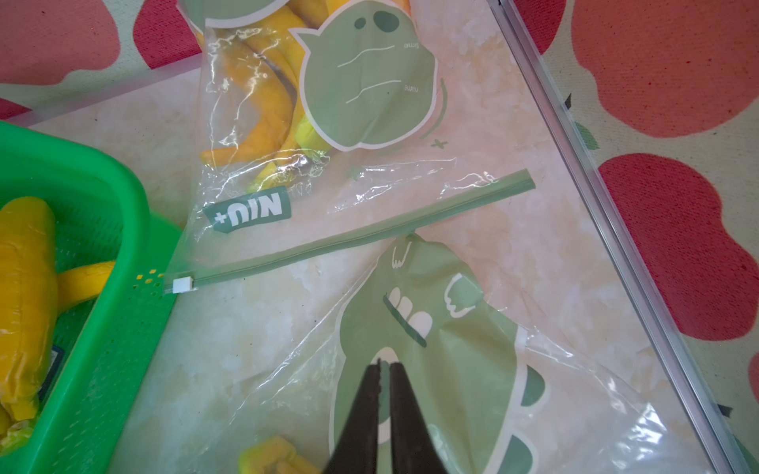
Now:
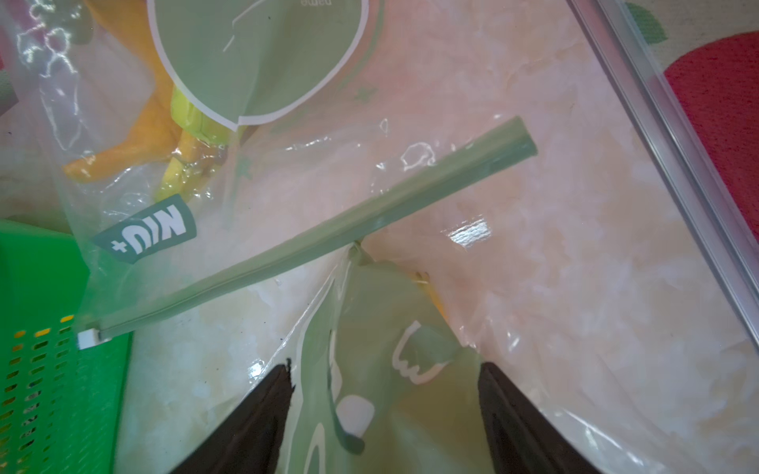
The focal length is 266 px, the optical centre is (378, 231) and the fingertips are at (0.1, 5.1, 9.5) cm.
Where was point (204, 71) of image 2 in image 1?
[329, 111]
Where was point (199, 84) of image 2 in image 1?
[323, 118]
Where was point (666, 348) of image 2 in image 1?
[602, 348]
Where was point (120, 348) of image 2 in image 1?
[164, 316]
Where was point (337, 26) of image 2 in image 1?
[417, 103]
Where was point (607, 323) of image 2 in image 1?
[565, 327]
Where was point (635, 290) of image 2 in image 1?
[582, 304]
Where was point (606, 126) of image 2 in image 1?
[564, 194]
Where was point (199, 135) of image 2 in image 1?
[307, 149]
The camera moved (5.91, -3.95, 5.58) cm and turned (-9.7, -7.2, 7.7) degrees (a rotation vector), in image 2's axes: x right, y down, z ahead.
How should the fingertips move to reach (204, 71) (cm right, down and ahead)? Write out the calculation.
Same point in image 1: (329, 111)
Lens distortion: small
Corrected for the turn = (329, 111) rotated by (9.7, 7.2, -7.7) degrees = (340, 61)
Shift in x = 340 - 204 = 136 px
Pixels from centre = 340 - 378 = -38 px
Depth = (focal length * move right - pixels from centre * move ahead) / shift = (266 * 5.91 - (-38) * 5.58) / 136 = (1572.06 - (-212.04)) / 136 = 1784.1 / 136 = 13.1 cm
Right of the camera: about -8.6 cm
Down from the camera: about -7.4 cm
From the fingertips = (right, down, depth) - fingertips = (-8.6, -7.4, 13.1) - (0.1, 5.1, 9.5) = (-8.7, -12.5, 3.6) cm
Between the fingers? no
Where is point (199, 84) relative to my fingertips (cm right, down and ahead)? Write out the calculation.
Same point in image 1: (323, 118)
Lens distortion: small
Corrected for the turn = (323, 118) rotated by (9.7, 7.2, -7.7) degrees = (335, 71)
Shift in x = 335 - 199 = 136 px
Pixels from centre = 335 - 378 = -43 px
Depth = (focal length * move right - pixels from centre * move ahead) / shift = (266 * 5.91 - (-43) * 5.58) / 136 = (1572.06 - (-239.94)) / 136 = 1812 / 136 = 13.3 cm
Right of the camera: about -9.0 cm
Down from the camera: about -6.9 cm
From the fingertips = (right, down, depth) - fingertips = (-9.0, -6.9, 13.3) - (0.1, 5.1, 9.5) = (-9.1, -12.0, 3.8) cm
Between the fingers? no
